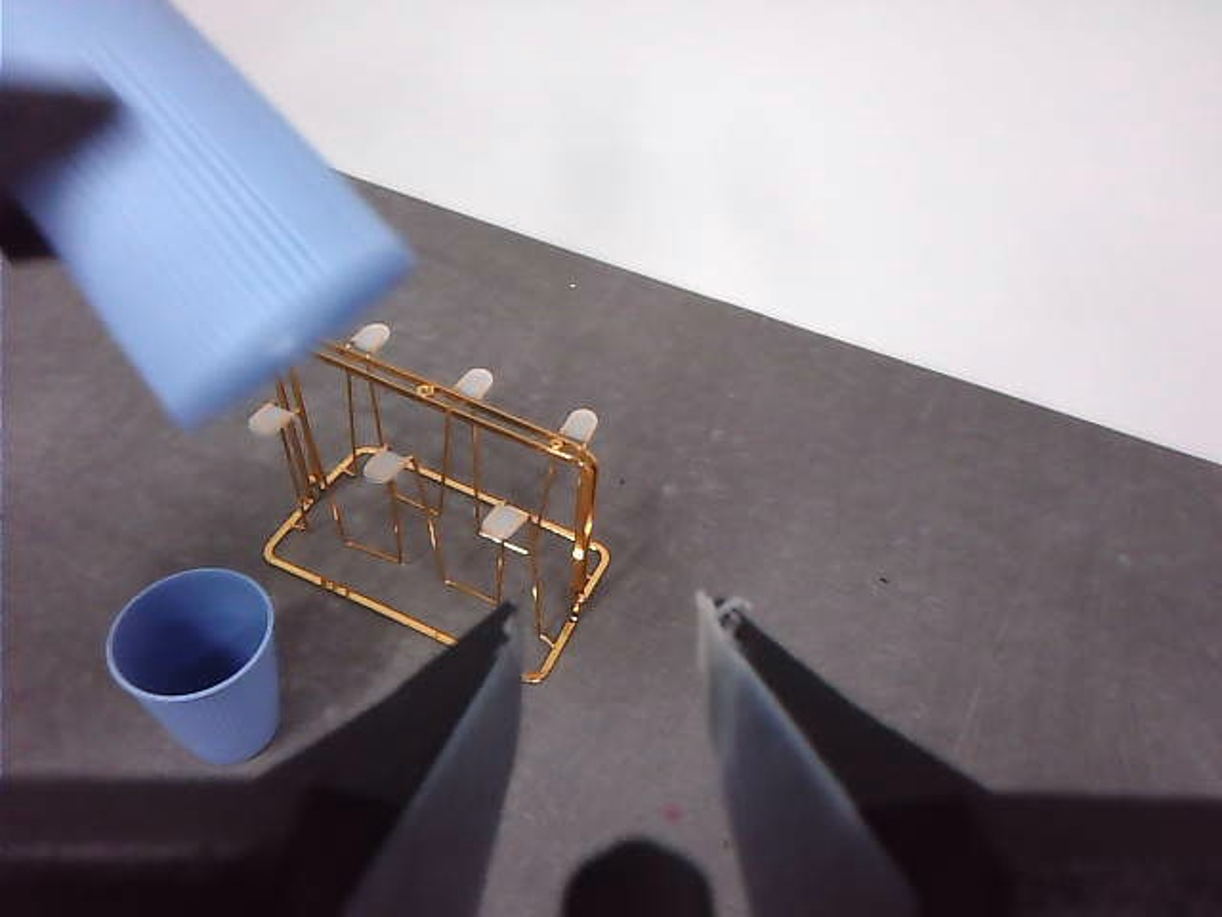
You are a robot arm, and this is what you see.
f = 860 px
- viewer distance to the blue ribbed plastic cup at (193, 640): 52 centimeters.
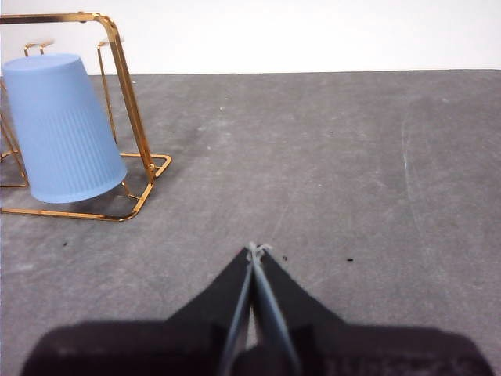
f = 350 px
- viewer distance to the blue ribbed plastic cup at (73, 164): 29 centimeters.
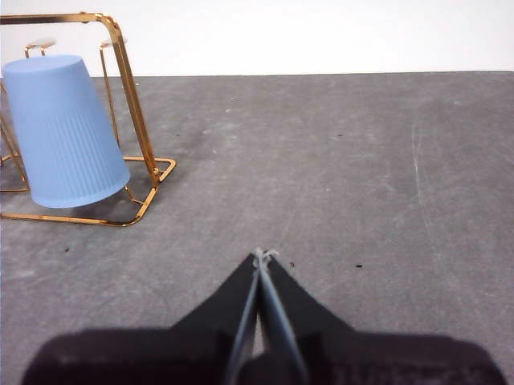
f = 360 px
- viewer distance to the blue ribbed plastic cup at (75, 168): 29 centimeters.
